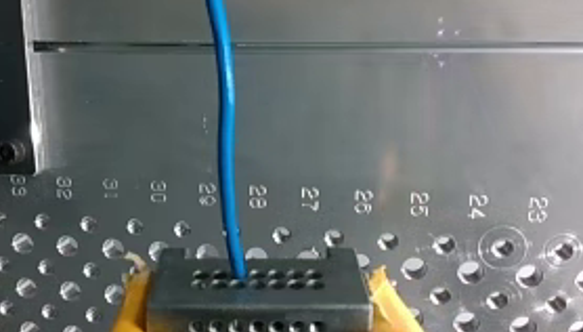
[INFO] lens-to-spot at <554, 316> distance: 0.236 metres.
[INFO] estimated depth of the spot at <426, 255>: 0.237 metres.
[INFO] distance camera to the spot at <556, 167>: 0.227 metres.
